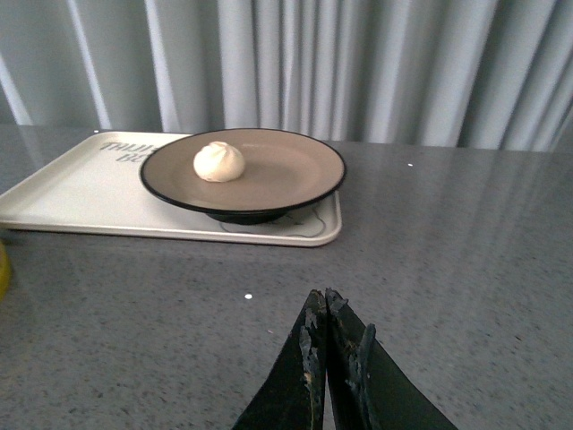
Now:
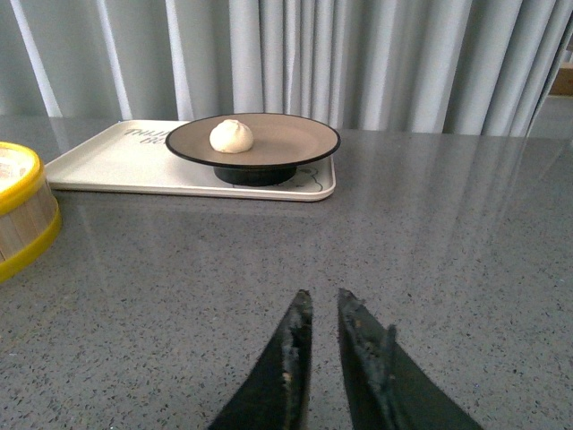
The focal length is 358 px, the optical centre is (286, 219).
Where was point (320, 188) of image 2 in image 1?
[323, 227]
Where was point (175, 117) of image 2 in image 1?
[160, 127]
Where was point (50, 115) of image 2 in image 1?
[18, 122]
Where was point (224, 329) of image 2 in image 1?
out of view
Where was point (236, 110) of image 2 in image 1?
[227, 121]
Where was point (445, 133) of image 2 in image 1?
[460, 146]
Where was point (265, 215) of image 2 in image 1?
[257, 268]
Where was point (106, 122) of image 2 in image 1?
[82, 132]
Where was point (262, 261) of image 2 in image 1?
[253, 342]
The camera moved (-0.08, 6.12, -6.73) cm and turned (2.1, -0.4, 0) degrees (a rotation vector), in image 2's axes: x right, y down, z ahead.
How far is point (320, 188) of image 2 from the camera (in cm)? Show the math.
Same point in image 1: (323, 227)
Lens distortion: small
Without the rotation = (323, 227) rotated by (-2.1, 0.4, 0) degrees = (326, 240)
Parallax in y = 240 − 188 = 52 px
Pixels from centre = 240 − 219 = 21 px
Depth = (focal length × move down − pixels from centre × move ahead) / parallax = (358 × 6.12 − 21 × (-6.73)) / 52 = (2190.96 − (-141.33)) / 52 = 2332.29 / 52 = 44.9 cm
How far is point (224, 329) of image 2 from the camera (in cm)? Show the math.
Same point in image 1: out of view, so can't triangulate
Depth by eye ≈ 25.4 cm
